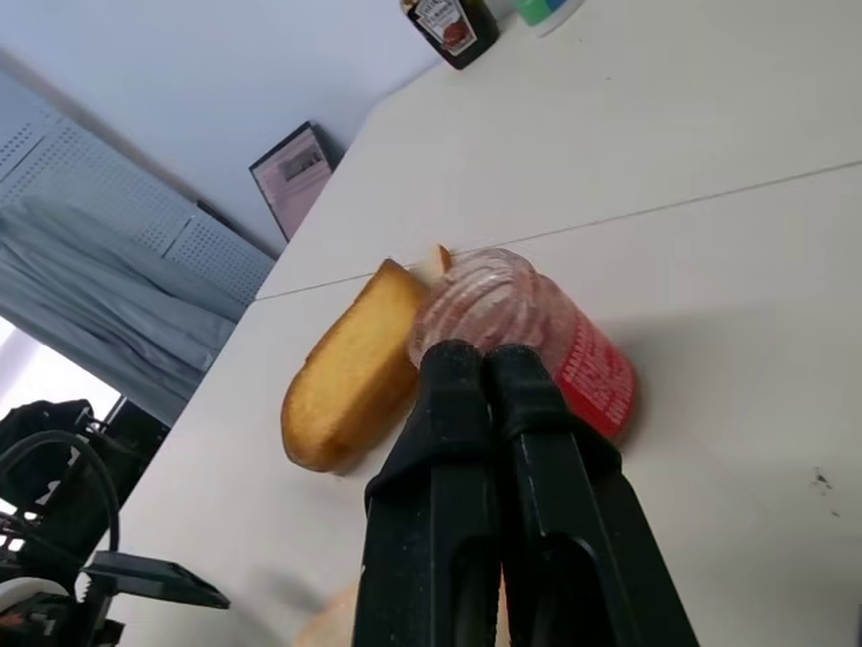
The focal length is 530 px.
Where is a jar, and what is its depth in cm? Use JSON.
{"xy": [492, 302], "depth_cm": 19.1}
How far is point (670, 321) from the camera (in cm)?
22.8
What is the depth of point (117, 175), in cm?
142.4
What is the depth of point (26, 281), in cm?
124.8
